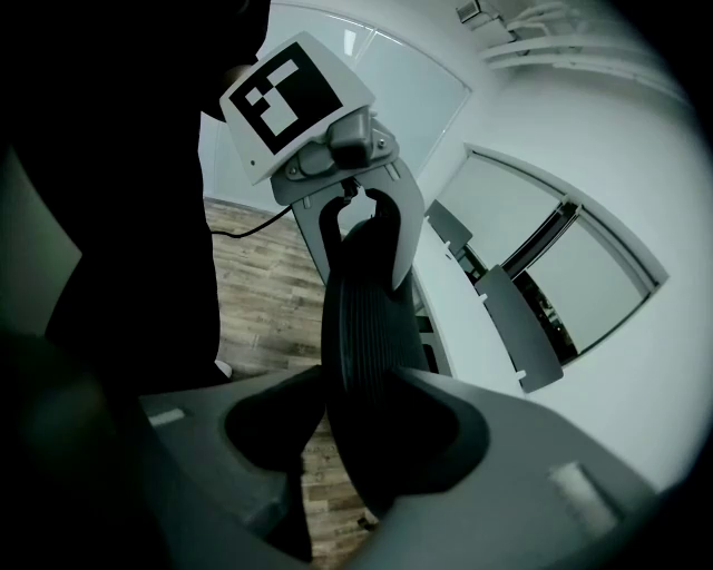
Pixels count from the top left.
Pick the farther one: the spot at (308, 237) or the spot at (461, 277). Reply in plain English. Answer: Of the pair the spot at (308, 237) and the spot at (461, 277), the one farther out is the spot at (461, 277).
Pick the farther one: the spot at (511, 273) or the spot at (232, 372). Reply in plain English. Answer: Of the pair the spot at (511, 273) and the spot at (232, 372), the one farther out is the spot at (511, 273).
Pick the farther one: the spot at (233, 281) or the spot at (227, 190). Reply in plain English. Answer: Of the pair the spot at (233, 281) and the spot at (227, 190), the one farther out is the spot at (227, 190).
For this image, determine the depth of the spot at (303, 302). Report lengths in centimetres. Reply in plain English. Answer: Looking through the camera, the spot at (303, 302) is about 139.8 cm away.
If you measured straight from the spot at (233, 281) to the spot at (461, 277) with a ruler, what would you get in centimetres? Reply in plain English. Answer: The vector from the spot at (233, 281) to the spot at (461, 277) has a length of 181.8 cm.
